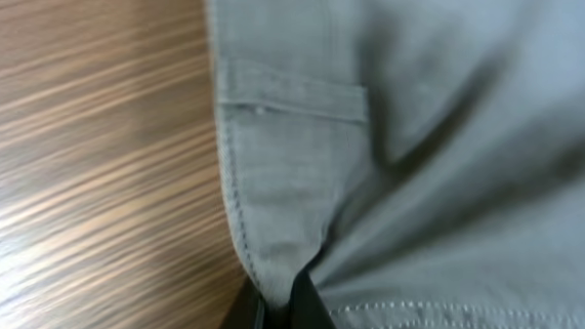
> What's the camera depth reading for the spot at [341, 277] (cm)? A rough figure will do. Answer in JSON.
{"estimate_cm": 10}
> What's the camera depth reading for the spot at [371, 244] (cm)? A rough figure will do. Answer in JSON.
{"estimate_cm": 10}
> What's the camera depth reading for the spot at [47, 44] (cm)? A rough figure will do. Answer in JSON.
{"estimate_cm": 8}
